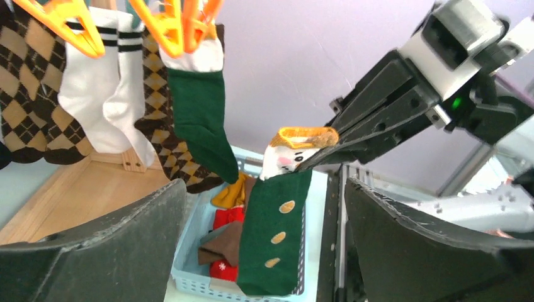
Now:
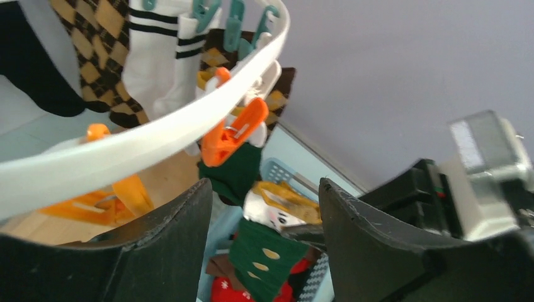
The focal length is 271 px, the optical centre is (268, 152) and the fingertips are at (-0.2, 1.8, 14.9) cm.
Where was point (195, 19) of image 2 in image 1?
[130, 14]
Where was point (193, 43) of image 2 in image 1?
[133, 38]
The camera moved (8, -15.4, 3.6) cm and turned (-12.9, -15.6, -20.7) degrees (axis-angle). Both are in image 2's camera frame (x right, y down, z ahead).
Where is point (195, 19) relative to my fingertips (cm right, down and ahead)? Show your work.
Match in image 1: (130, 14)
Lens distortion: small
Corrected for the turn = (130, 14) rotated by (12.9, 15.6, 20.7) degrees = (269, -91)
Parallax in y = -91 - 19 = -110 px
Pixels from centre = -91 - 152 = -243 px
Depth = (focal length * move down - pixels from centre * move ahead) / parallax = (271 * (-15.4) - (-243) * 3.6) / (-110) = (-4173.4 - (-874.8)) / (-110) = -3298.6 / (-110) = 30.0 cm
Right of the camera = (x - centre x) * depth / focal length = (195 - 268) * 30.0 / 271 = -8.1 cm
Down from the camera = (y - centre y) * depth / focal length = (19 - 152) * 30.0 / 271 = -14.7 cm
From the fingertips = (right, down, depth) - fingertips = (-8.1, -14.7, 30.0) - (-0.2, 1.8, 14.9) = (-7.9, -16.5, 15.1) cm
If I closed now, would that point be between the fingertips? no
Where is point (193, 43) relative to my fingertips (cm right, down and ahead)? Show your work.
Match in image 1: (133, 38)
Lens distortion: small
Corrected for the turn = (133, 38) rotated by (12.9, 15.6, 20.7) degrees = (264, -61)
Parallax in y = -61 - 43 = -104 px
Pixels from centre = -61 - 152 = -213 px
Depth = (focal length * move down - pixels from centre * move ahead) / parallax = (271 * (-15.4) - (-213) * 3.6) / (-104) = (-4173.4 - (-766.8)) / (-104) = -3406.6 / (-104) = 32.8 cm
Right of the camera = (x - centre x) * depth / focal length = (193 - 268) * 32.8 / 271 = -9.1 cm
Down from the camera = (y - centre y) * depth / focal length = (43 - 152) * 32.8 / 271 = -13.2 cm
From the fingertips = (right, down, depth) - fingertips = (-9.1, -13.2, 32.8) - (-0.2, 1.8, 14.9) = (-8.9, -15.0, 17.9) cm
If I closed now, would that point be between the fingertips? no
